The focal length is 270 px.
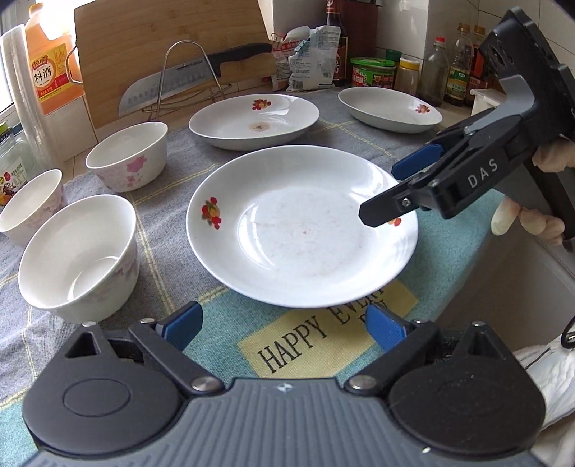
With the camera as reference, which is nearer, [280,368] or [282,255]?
[280,368]

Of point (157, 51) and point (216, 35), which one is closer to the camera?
point (157, 51)

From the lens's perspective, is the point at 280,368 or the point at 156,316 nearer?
the point at 280,368

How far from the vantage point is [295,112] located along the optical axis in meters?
0.368

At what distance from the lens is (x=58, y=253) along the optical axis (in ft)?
0.534

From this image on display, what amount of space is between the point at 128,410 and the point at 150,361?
28 mm

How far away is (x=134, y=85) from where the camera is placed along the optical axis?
1.039ft

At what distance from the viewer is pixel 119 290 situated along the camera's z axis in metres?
0.148

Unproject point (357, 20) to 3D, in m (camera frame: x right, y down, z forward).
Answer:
(0.171, -0.513, 0.447)

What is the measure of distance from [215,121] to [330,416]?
1.301 feet

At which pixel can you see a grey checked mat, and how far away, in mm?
(359, 136), 348 mm

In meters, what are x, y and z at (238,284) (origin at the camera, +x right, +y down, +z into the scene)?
(-0.027, 0.026, 0.157)

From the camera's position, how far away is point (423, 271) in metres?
0.192

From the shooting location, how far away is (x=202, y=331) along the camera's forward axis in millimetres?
164

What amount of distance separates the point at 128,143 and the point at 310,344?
0.322m

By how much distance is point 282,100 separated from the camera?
0.386 meters

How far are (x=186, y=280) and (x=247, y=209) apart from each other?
0.084 m

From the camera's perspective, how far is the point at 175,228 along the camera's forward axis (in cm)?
22.9
